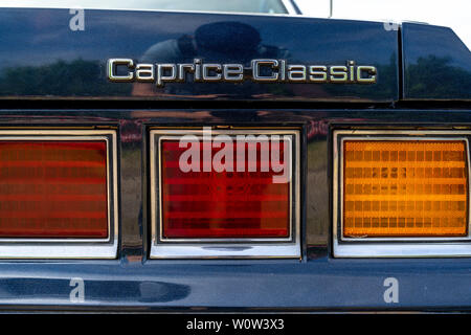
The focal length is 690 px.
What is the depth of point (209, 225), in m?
0.730
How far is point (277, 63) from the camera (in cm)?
70.9
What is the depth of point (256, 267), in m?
0.723
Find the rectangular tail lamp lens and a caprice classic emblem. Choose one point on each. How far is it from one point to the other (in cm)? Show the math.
Rectangular tail lamp lens: pixel (224, 191), depth ~ 72.4 cm
Caprice classic emblem: pixel (238, 71), depth ~ 70.6 cm
Difference in the image plane ~ 12.3 cm
Depth difference = 72.4 - 70.6 = 1.8 cm
Straight-line distance = sqrt(difference in the image plane**2 + depth difference**2) = sqrt(12.3**2 + 1.8**2) = 12.4 cm
